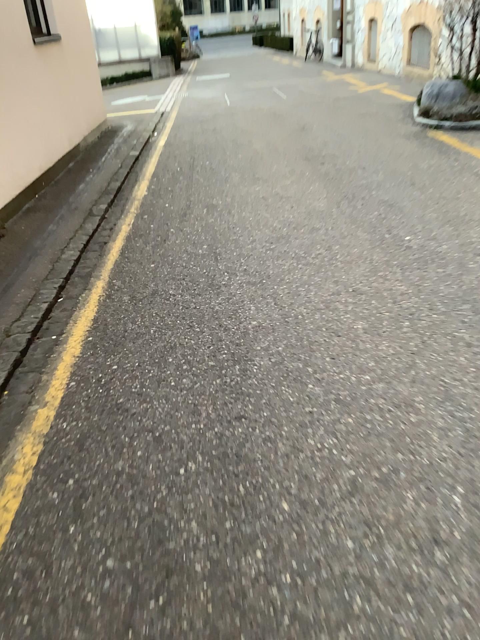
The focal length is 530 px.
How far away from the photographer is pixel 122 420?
2.06 metres

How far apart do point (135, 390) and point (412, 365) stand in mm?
1151

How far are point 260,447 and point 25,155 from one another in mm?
3979

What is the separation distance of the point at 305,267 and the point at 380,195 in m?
1.50

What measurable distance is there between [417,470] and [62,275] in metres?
2.54

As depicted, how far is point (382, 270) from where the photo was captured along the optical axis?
9.96ft

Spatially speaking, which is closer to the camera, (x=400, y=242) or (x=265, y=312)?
(x=265, y=312)

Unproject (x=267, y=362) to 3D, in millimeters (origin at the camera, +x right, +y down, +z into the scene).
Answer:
(124, 214, 2309)

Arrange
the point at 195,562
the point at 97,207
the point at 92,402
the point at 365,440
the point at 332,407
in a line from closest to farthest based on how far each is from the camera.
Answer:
the point at 195,562
the point at 365,440
the point at 332,407
the point at 92,402
the point at 97,207

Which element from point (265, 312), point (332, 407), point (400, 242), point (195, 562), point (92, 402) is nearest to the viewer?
point (195, 562)

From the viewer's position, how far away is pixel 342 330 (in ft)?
8.16

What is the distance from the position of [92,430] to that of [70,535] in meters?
0.48

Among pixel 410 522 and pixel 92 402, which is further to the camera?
pixel 92 402

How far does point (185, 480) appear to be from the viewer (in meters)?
1.75

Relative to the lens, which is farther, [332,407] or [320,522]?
[332,407]

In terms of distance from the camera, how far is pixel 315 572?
140 cm

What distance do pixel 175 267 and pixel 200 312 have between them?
69 cm

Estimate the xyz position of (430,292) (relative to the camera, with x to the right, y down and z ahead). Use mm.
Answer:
(980, -105, 2734)

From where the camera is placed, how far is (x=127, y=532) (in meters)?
1.59

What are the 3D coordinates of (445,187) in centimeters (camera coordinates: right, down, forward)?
(167, -102, 433)

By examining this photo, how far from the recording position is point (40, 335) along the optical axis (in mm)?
2730

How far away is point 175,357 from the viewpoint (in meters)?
2.43

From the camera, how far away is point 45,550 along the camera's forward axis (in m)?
1.56
